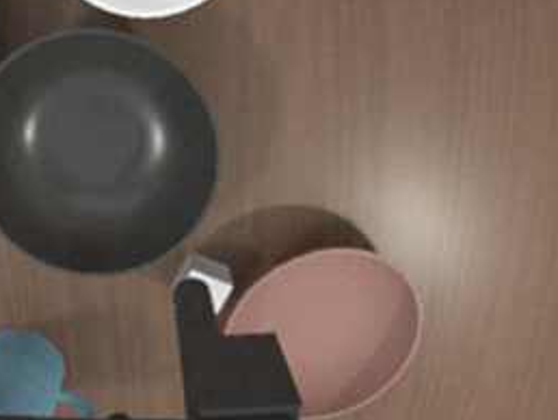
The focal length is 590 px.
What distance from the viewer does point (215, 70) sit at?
0.382 meters

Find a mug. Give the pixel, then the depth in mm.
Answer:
(18, 377), 373 mm

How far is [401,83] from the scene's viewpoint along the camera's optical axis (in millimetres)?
410

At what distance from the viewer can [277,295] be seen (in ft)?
1.466

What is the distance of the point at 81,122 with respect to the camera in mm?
373

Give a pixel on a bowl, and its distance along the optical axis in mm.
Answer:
(94, 152), 382 mm

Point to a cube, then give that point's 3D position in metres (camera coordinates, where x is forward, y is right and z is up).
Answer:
[210,273], at (0.407, -0.046, -0.044)

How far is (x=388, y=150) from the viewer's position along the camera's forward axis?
42.6cm
